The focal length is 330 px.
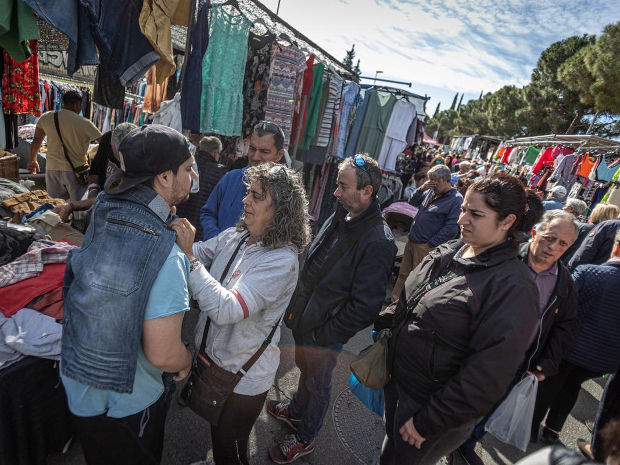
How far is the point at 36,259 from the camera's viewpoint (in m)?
2.18

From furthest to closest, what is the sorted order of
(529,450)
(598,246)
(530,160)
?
1. (530,160)
2. (598,246)
3. (529,450)

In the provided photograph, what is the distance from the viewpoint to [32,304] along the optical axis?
2.03m

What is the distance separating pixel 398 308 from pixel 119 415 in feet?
5.59

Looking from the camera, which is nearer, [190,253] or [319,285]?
[190,253]

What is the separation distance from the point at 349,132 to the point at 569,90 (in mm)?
22942

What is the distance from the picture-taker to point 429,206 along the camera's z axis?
16.1 ft

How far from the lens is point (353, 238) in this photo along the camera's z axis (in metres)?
2.23

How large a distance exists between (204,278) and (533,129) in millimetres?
30847

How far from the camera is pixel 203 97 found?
3.62 m

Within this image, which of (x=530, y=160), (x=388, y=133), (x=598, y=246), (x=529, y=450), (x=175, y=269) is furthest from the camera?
(x=530, y=160)

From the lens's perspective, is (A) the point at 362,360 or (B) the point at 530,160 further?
(B) the point at 530,160

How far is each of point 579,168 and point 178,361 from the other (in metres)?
12.1

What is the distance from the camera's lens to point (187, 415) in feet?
8.68

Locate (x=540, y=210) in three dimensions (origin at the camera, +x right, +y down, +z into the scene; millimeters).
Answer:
(1311, -125, 1919)

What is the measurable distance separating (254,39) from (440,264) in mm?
3634

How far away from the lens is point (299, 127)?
5.12 meters

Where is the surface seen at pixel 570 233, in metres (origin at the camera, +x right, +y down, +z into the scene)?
(1.93, 0.01, 2.51)

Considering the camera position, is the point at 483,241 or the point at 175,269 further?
the point at 483,241

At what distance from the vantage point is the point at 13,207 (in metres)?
2.80

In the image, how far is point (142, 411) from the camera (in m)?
1.44

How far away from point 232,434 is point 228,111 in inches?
129

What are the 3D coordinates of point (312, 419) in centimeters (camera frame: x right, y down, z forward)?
(1, 140, 246)
